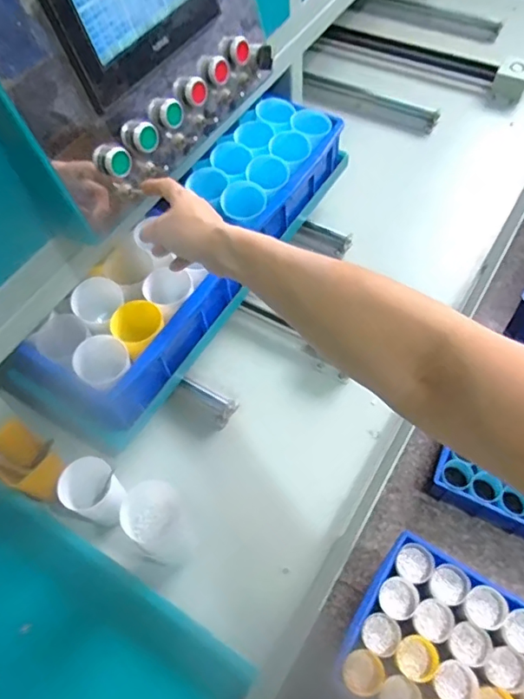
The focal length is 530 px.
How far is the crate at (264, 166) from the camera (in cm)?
83.1
